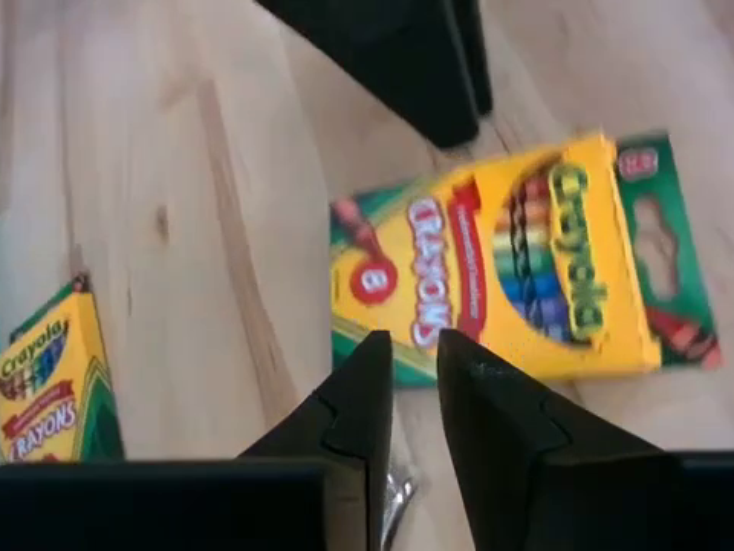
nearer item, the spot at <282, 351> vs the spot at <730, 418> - The spot at <730, 418>
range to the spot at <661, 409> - 0.13m
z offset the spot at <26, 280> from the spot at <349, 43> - 0.18m
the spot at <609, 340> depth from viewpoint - 0.13m
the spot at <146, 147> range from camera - 0.27m
